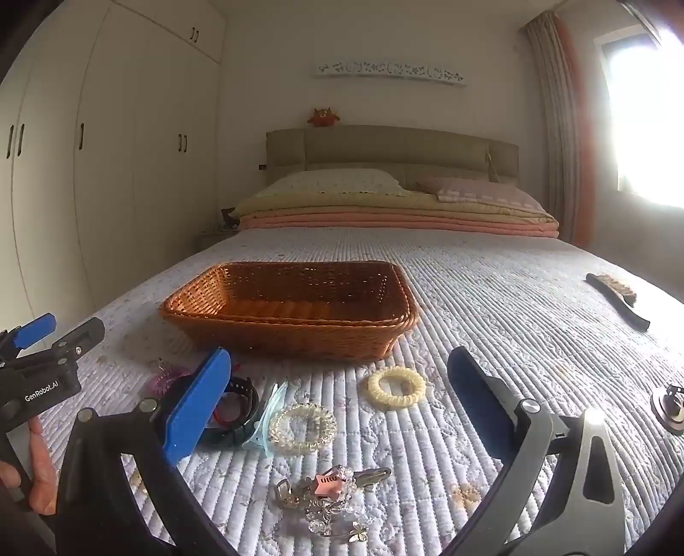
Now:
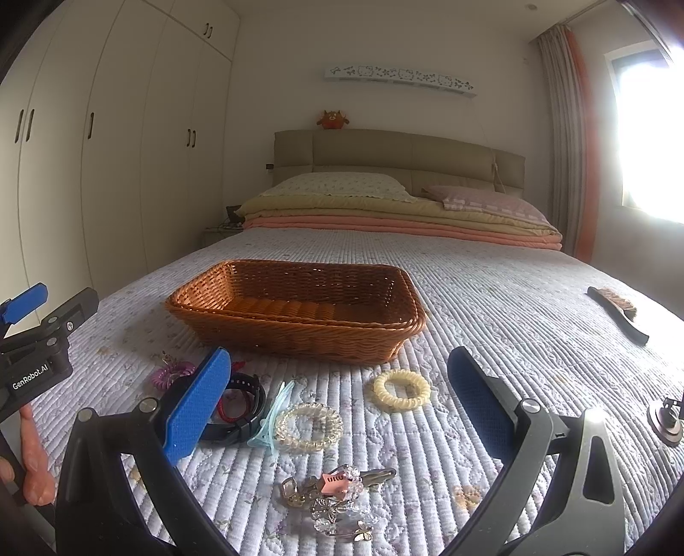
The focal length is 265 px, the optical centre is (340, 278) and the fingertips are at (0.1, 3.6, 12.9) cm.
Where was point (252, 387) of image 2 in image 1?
[246, 390]
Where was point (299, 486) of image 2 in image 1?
[293, 488]
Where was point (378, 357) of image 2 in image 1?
[372, 355]
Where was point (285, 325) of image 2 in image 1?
[277, 326]
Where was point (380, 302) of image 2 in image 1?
[374, 298]
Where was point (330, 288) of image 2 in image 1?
[323, 286]
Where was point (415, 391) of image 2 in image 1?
[411, 387]
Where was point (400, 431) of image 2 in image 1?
[395, 429]
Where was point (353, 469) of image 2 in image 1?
[347, 469]
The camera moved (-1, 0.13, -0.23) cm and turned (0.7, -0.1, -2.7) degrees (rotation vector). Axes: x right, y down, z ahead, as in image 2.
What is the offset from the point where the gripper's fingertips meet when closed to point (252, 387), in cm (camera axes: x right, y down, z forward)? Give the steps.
Same point in image 1: (246, 390)
Lens distortion: too large to triangulate
Estimated depth ≈ 20.1 cm
Right of the camera ≈ -7.4 cm
Down from the camera ≈ 9.2 cm
Offset = (right, down, depth) − fingertips = (-7.4, 9.2, 20.1) − (0.1, 3.6, 12.9) = (-7.5, 5.6, 7.2) cm
Is that point where the fingertips would close? no
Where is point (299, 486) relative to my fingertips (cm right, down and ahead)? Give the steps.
Same point in image 1: (293, 488)
Lens distortion: too large to triangulate
Estimated depth ≈ 13.5 cm
Right of the camera ≈ -2.8 cm
Down from the camera ≈ 14.0 cm
Offset = (right, down, depth) − fingertips = (-2.8, 14.0, 13.5) − (0.1, 3.6, 12.9) = (-2.9, 10.4, 0.6) cm
Is that point where the fingertips would close? no
